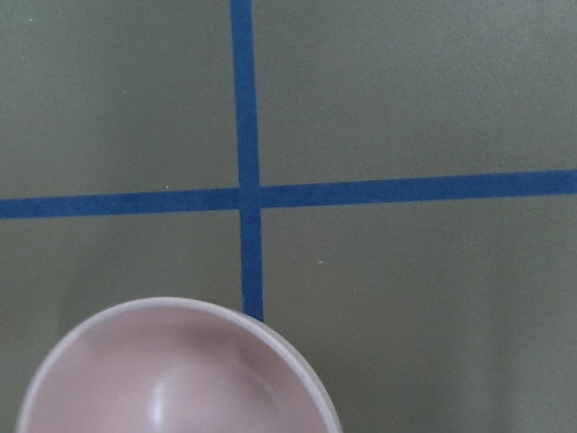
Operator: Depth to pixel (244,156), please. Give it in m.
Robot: 0.217m
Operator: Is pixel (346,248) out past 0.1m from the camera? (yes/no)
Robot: Yes
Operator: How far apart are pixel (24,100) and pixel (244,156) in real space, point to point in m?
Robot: 0.120m
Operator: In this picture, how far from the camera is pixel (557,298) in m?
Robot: 0.190m
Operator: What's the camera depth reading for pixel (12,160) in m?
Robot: 0.239m
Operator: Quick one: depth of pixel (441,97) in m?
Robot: 0.201m
